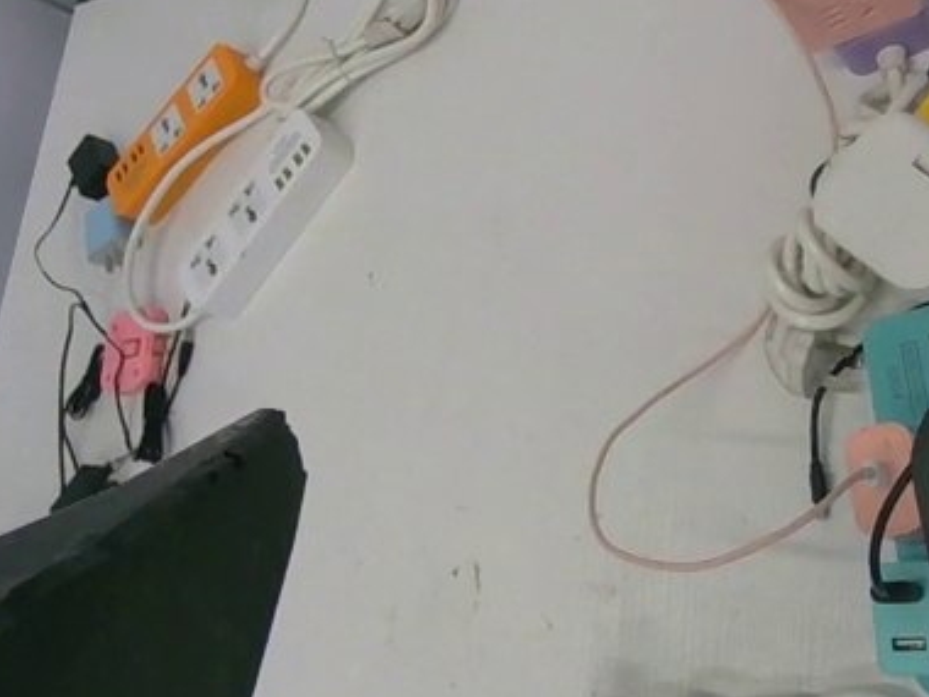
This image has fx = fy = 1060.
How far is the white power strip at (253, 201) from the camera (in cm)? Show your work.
True size: about 16.0 cm
Edge pixels: (184, 293), (317, 118)
Size in pixels = sqrt((317 - 184)^2 + (293 - 118)^2) = 220 px
Distance from the camera = focal length * true size / size in pixels = 1060 * 16.0 / 220 = 77.1 cm
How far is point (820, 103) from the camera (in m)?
0.539
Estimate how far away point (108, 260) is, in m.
0.854
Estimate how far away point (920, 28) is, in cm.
49.5
